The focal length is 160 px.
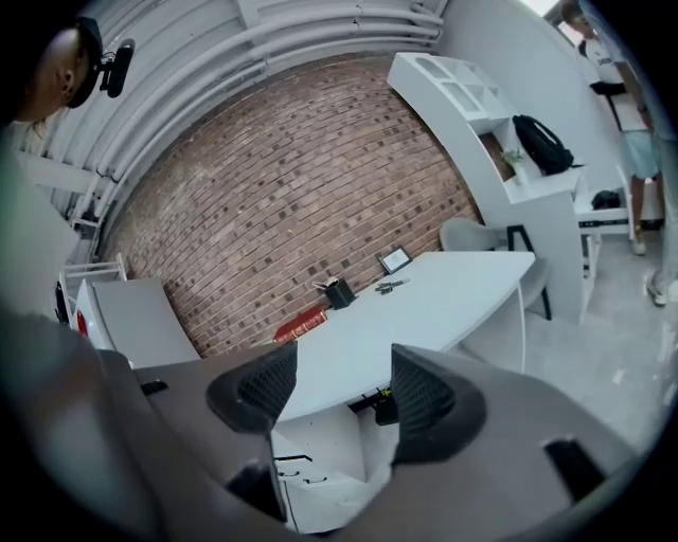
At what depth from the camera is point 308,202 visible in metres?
0.808

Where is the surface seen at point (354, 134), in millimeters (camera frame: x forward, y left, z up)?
(788, -84, 794)

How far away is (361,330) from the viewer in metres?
0.457

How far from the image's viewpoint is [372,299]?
0.637 m

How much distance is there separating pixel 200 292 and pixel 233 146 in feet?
3.119

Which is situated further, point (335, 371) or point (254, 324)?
point (254, 324)

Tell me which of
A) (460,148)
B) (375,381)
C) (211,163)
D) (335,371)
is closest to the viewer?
(375,381)

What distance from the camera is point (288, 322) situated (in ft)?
2.635

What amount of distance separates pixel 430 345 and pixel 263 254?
2.747ft

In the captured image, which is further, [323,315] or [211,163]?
[211,163]

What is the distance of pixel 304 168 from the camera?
793mm

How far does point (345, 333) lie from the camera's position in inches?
19.34

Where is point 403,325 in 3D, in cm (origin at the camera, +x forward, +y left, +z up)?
(37.3, -15.7, -14.3)

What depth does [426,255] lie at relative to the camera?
0.743 metres

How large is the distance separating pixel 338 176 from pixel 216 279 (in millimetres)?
924

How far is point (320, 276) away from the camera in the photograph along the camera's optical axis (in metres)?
0.837

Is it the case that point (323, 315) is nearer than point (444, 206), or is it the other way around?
point (323, 315)

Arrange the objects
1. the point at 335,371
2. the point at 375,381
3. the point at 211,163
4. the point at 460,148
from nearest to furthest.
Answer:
1. the point at 375,381
2. the point at 335,371
3. the point at 460,148
4. the point at 211,163

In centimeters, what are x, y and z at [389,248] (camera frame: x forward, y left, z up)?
(84.2, -26.5, 10.9)

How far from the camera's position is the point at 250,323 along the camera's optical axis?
838 millimetres

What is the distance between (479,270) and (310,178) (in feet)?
2.816

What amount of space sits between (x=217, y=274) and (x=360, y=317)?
0.849 m

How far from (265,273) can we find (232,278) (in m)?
0.213
